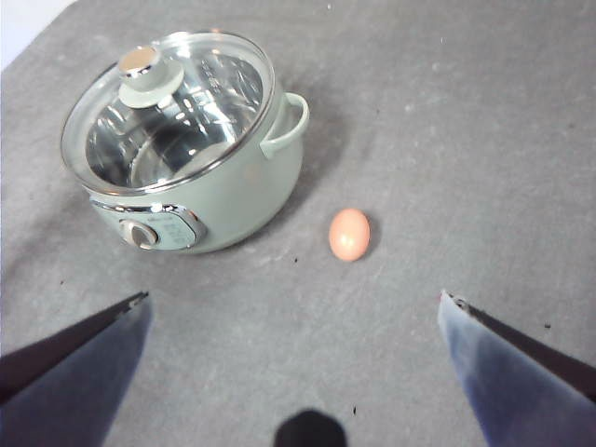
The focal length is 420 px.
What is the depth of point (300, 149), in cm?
48.9
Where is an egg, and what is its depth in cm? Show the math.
Position in the image: (350, 228)
Edge pixels: (349, 209), (349, 261)
Apparent span = 261 - 209 = 52 px
True span: about 5.4 cm
Depth = focal length * true span / apparent span = 420 * 5.4 / 52 = 43.6 cm
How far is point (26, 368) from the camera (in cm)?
8.1
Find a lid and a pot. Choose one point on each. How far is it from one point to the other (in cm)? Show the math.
Lid: at (172, 109), depth: about 51.5 cm
Pot: at (182, 139), depth: about 54.3 cm
Difference in the image plane: about 3.1 cm
Depth difference = 54.3 - 51.5 = 2.8 cm
Total distance = sqrt(difference in the image plane^2 + depth difference^2) = sqrt(3.1^2 + 2.8^2) = 4.2 cm
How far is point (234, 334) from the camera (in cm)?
43.1
